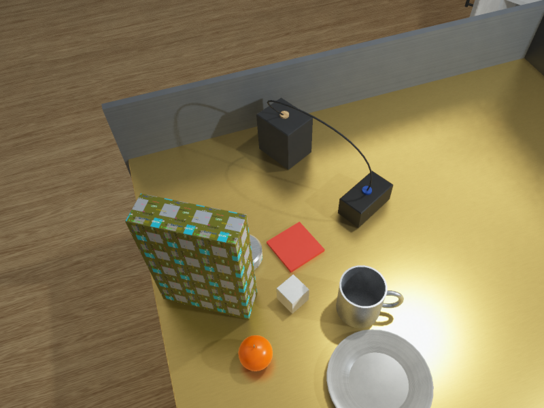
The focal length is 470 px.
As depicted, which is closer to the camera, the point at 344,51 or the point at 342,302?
the point at 342,302

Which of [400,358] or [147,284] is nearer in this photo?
[400,358]

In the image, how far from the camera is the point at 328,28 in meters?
2.664

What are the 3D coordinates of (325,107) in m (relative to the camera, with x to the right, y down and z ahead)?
(0.147, -0.264, 1.301)

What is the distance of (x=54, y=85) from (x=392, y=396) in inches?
90.55

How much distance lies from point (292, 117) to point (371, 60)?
29.0 centimetres

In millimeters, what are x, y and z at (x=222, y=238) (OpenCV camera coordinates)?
(-76, 53, 726)

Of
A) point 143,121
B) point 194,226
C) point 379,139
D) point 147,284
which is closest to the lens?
point 194,226

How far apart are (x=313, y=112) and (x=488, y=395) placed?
79.4cm

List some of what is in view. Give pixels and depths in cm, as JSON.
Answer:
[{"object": "box", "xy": [196, 253], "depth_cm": 77.6}, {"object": "mug", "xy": [364, 294], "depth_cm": 96.1}, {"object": "plate", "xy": [379, 372], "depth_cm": 86.5}, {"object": "block", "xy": [292, 294], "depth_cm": 92.1}]

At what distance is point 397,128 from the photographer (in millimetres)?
1247

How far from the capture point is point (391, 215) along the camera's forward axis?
108.1 cm

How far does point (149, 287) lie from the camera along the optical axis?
5.652ft

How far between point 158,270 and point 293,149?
44.8cm

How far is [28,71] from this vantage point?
2.525 meters

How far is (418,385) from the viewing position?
843 mm

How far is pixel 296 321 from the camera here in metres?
0.935

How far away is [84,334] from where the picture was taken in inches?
63.92
